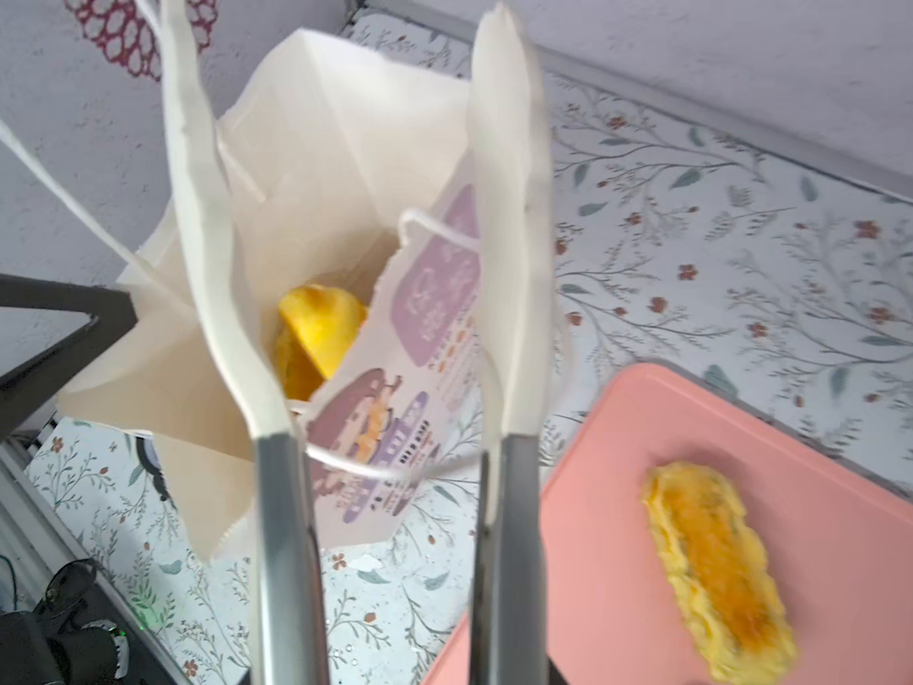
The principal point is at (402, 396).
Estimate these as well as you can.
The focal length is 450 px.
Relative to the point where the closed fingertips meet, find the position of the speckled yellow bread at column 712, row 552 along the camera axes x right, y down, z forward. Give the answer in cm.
22.0, 5.5, 22.7

